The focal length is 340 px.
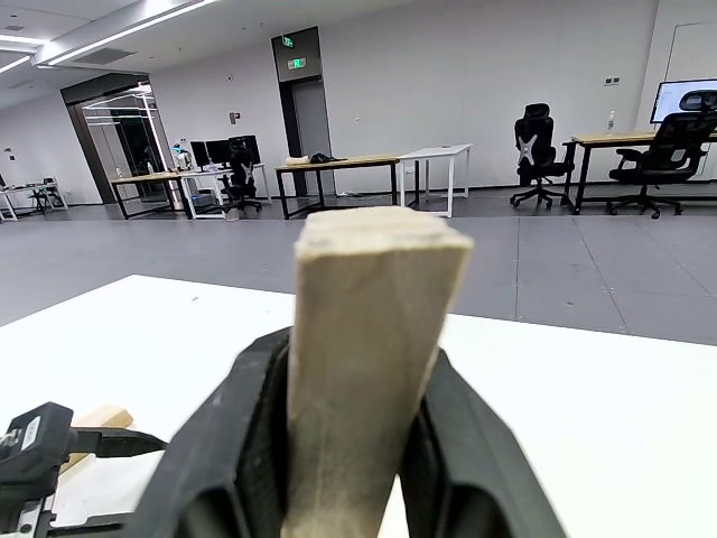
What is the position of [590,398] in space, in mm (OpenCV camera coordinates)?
(207, 91, 298)

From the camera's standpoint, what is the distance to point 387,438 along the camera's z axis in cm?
6.7

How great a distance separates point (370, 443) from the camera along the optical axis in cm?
6.7

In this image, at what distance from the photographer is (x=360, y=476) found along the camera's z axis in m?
0.071

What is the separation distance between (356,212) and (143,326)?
55.2 cm

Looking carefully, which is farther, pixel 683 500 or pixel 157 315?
pixel 157 315

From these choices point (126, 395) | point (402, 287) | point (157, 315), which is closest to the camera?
point (402, 287)

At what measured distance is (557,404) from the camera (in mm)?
298

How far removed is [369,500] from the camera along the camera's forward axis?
75 mm

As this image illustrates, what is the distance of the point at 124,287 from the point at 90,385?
0.309 meters

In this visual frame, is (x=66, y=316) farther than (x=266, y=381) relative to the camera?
Yes

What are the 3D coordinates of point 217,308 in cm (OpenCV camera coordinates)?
(-21.5, 2.2, 53.3)

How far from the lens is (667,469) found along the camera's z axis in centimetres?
23.5

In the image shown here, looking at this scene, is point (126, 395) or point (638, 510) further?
point (126, 395)

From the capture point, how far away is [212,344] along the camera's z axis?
44.6 centimetres

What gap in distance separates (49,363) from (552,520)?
60.9 cm

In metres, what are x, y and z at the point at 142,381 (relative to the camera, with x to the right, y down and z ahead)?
(-0.248, 0.101, 0.398)

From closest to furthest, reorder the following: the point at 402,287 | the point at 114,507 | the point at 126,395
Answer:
the point at 402,287, the point at 114,507, the point at 126,395

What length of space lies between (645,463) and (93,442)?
1.303 ft

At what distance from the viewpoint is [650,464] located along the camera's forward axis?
0.786 feet

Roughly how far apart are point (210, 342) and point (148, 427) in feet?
0.460

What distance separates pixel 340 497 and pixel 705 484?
11.54 inches

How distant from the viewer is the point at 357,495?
0.243 feet
